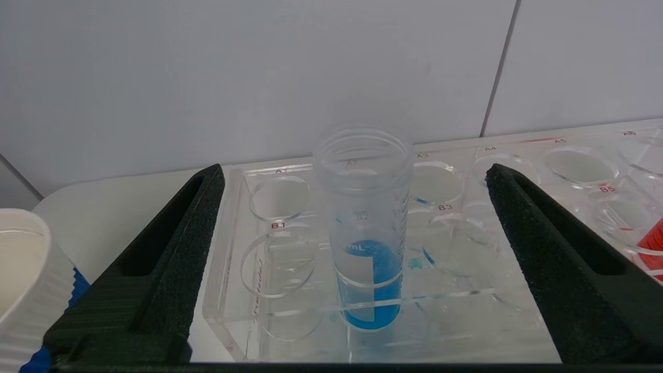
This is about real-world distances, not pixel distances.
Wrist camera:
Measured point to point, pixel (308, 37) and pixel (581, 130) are 282 mm apart.
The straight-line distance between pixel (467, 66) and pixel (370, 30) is 85 mm.
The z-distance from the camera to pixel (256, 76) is 251 mm.
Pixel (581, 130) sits 324 mm from the camera.
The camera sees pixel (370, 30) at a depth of 235 mm.
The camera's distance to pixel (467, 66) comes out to 260 mm.
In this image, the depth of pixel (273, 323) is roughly 207 mm.
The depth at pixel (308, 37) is 235 mm.
